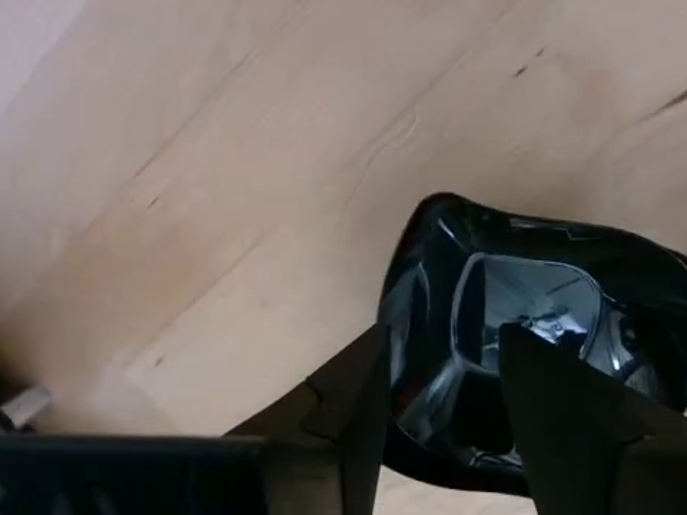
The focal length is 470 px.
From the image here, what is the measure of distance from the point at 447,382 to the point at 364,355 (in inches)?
1.94

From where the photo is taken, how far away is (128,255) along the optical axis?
0.184 metres

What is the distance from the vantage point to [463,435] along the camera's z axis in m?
0.125

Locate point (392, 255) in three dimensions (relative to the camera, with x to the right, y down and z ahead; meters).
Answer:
(0.018, -0.001, 0.161)

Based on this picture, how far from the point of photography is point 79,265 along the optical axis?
189 mm

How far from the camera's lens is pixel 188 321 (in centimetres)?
18.7

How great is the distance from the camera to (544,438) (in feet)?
0.230

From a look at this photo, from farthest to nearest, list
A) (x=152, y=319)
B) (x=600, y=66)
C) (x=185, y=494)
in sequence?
(x=152, y=319) > (x=600, y=66) > (x=185, y=494)

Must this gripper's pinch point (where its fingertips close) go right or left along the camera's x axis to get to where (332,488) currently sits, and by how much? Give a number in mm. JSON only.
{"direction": "left", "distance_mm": 22}

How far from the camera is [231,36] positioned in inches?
6.05

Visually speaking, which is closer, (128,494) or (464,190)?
(128,494)

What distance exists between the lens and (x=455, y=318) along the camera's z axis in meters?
0.126

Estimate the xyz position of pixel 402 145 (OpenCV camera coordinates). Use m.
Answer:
(0.020, -0.037, 0.153)

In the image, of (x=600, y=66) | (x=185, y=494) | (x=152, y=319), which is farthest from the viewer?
(x=152, y=319)

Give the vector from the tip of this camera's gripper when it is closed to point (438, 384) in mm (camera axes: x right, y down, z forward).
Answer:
(6, 15, 18)

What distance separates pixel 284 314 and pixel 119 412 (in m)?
0.090

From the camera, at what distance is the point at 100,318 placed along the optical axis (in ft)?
0.636

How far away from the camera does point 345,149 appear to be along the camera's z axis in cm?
15.7

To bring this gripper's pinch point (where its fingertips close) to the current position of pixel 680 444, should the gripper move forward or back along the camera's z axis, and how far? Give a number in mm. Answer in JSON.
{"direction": "back", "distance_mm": 60}

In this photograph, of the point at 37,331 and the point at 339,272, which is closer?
the point at 339,272

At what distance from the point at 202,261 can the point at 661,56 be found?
168 millimetres

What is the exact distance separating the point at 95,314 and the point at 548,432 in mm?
181

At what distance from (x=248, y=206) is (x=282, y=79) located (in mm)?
45

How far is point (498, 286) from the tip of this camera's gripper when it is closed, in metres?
0.030

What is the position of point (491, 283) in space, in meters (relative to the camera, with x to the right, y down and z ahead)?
(0.041, 0.007, 0.125)

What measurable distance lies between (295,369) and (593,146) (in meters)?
0.134

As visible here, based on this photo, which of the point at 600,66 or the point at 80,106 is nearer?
the point at 600,66
